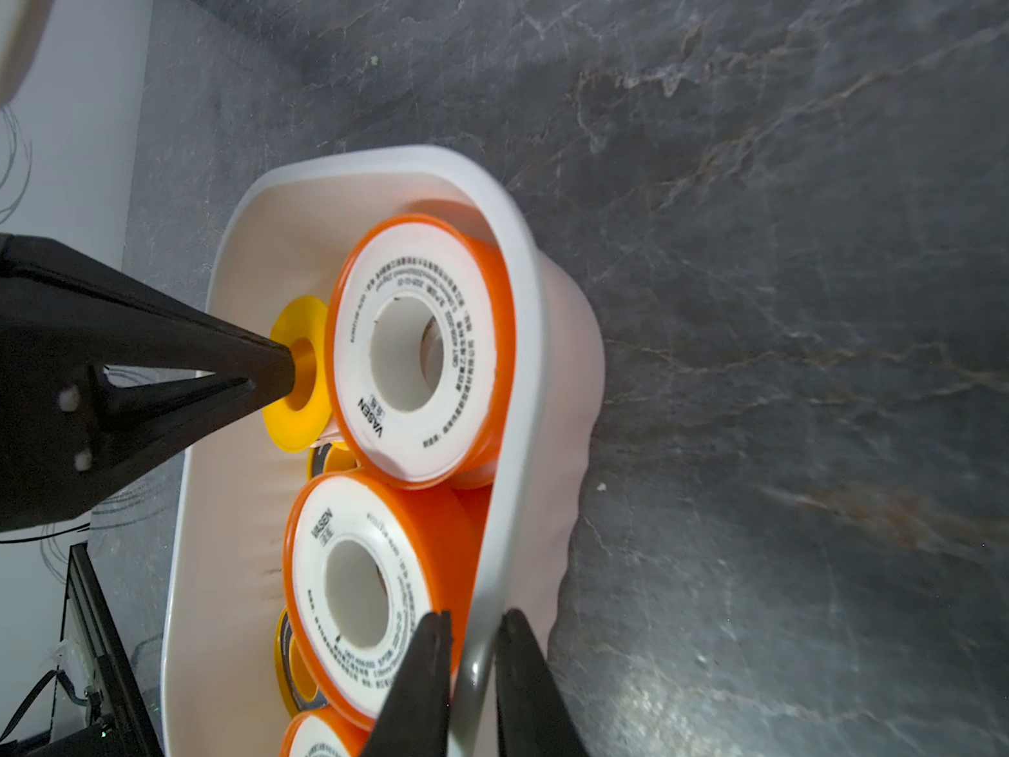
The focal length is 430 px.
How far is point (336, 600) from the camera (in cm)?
14.1
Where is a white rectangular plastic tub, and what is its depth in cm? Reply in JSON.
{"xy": [315, 205], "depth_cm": 15.2}
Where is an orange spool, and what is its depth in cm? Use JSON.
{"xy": [379, 546], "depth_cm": 12.6}
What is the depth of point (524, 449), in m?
0.084
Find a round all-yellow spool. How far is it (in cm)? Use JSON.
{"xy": [294, 417], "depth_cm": 17.0}
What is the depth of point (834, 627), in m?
0.103
